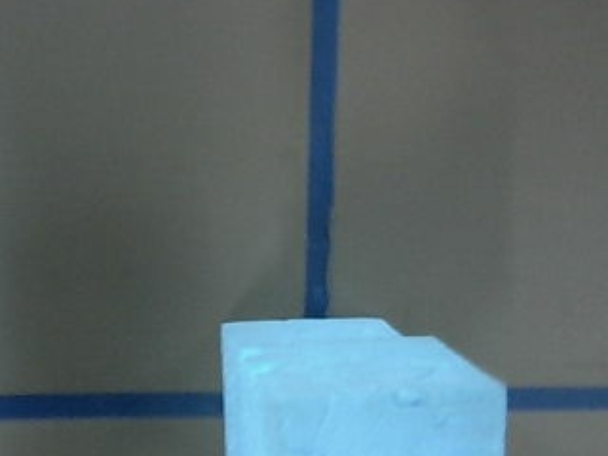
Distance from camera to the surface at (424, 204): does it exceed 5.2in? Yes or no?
Yes.

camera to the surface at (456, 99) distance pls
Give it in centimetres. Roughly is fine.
Approx. 33cm.

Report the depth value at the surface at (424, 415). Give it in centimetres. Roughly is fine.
Approx. 22cm.

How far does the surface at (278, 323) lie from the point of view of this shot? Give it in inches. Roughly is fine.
Approx. 13in.

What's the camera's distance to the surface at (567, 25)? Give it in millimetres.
Approx. 332mm.

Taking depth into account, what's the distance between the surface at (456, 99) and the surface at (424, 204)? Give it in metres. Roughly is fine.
Approx. 0.04m.

